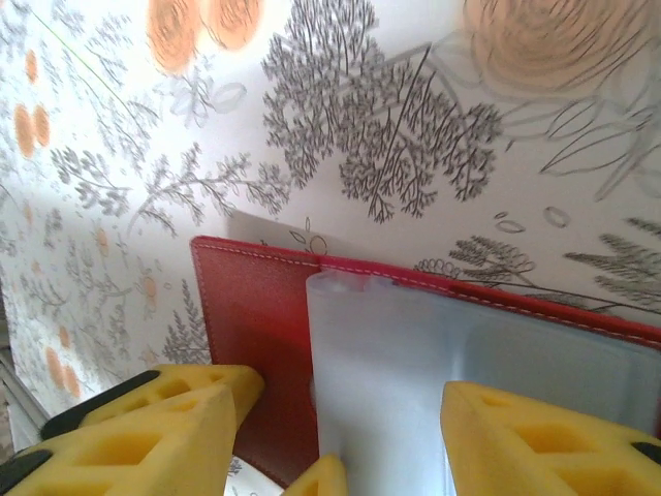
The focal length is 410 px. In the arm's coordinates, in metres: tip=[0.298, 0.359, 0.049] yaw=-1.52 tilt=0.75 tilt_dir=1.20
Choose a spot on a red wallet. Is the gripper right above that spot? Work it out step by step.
Red wallet: at (251, 283)
Going straight down, the gripper lands at: (407, 356)
Error right in the picture ~ -0.067 m
Error up in the picture ~ 0.012 m
Picture right, in the arm's axes = (cos(yaw), sin(yaw)) = (cos(-1.52), sin(-1.52)) = (0.051, -0.999)
Picture up, in the arm's axes = (-sin(yaw), cos(yaw)) = (0.999, 0.051)
Move = error right * picture right + error up * picture up = -0.067 * (0.051, -0.999) + 0.012 * (0.999, 0.051) = (0.009, 0.068) m
Target = tip + move = (0.298, 0.359) + (0.009, 0.068) = (0.307, 0.427) m
Distance to move = sqrt(0.009**2 + 0.068**2) = 0.069 m
Lined up (within 0.02 m)? 0.069 >= 0.02, so no
